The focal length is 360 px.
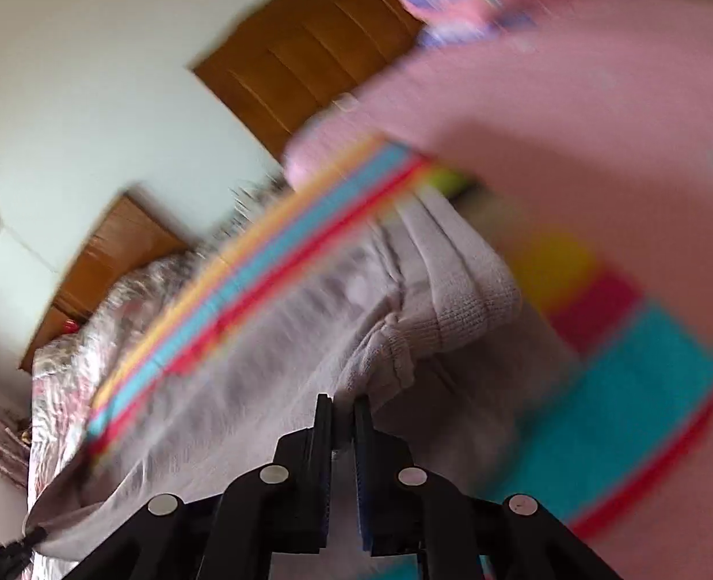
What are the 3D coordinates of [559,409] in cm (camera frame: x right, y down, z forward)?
(10.0, 5.6, 14.6)

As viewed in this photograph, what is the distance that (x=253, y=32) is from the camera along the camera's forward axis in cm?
114.0

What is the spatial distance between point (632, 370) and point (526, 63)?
844mm

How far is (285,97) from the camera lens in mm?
1289

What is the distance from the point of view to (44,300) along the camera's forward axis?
146.8 cm

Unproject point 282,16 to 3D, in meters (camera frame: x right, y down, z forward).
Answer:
(-0.285, -1.139, 1.130)

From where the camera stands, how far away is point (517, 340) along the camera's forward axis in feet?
0.570

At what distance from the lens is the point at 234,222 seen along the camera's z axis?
1.457 metres

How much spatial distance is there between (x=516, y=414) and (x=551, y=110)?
573 mm

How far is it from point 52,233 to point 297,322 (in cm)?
187.3

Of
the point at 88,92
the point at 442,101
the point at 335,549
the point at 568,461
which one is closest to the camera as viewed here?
the point at 568,461

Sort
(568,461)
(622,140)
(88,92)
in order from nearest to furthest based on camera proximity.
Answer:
(568,461), (622,140), (88,92)

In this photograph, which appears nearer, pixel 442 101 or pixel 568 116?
pixel 568 116

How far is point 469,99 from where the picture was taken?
69.0 cm

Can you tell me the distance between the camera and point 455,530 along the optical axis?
5.9cm

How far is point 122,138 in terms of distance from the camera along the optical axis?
1266mm

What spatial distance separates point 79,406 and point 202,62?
1.664 meters

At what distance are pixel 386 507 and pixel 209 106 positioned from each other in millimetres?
1674

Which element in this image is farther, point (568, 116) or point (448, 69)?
point (448, 69)

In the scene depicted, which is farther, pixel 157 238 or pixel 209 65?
pixel 157 238

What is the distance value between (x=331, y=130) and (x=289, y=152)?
0.208 meters

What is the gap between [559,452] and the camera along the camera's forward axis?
0.133 meters

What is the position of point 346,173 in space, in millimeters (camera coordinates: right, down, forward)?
(-13, -171, 504)
